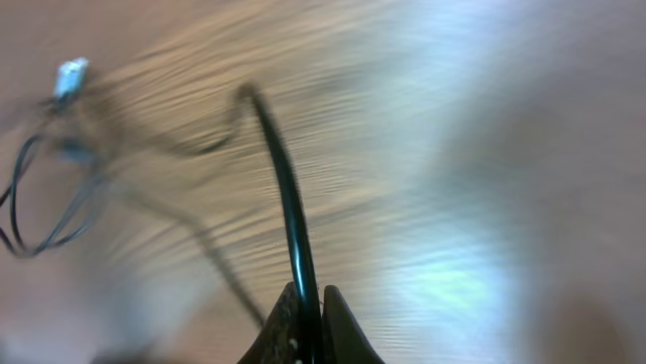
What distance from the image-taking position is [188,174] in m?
0.305

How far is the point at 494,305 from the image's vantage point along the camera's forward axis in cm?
23.6

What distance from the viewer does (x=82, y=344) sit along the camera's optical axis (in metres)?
0.489

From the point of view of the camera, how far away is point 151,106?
0.296 m

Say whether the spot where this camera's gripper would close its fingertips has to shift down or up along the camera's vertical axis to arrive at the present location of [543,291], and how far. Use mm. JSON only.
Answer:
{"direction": "down", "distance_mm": 41}

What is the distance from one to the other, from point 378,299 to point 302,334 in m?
0.221

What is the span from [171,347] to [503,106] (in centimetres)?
44.1

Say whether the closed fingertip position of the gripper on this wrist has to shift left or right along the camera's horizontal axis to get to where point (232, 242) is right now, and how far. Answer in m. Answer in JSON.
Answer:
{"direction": "left", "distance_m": 0.083}

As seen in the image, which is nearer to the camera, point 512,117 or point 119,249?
point 512,117

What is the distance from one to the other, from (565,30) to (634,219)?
116 mm

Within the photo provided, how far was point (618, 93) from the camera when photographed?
174mm

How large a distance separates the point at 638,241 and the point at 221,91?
297 mm

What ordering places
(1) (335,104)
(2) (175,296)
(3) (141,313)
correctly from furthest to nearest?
1. (3) (141,313)
2. (2) (175,296)
3. (1) (335,104)

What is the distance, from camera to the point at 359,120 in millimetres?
230

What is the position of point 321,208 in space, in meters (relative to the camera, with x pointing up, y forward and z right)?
(-0.023, 0.264, 0.001)

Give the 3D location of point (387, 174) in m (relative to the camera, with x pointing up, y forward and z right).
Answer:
(0.004, 0.235, 0.048)

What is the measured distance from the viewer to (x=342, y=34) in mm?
216

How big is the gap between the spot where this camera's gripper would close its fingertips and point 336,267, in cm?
18.6

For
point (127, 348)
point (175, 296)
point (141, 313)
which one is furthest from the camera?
point (127, 348)

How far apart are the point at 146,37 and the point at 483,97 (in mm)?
268

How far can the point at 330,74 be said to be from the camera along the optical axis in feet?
0.747

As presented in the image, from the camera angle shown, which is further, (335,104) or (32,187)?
(32,187)

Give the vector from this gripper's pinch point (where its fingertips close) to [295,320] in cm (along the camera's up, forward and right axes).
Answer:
(0.5, -2.5, -0.5)

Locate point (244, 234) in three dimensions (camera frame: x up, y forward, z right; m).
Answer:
(-0.050, 0.302, -0.070)

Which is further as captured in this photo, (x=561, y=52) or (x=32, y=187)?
(x=32, y=187)

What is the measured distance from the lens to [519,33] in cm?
18.2

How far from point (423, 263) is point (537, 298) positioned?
78 mm
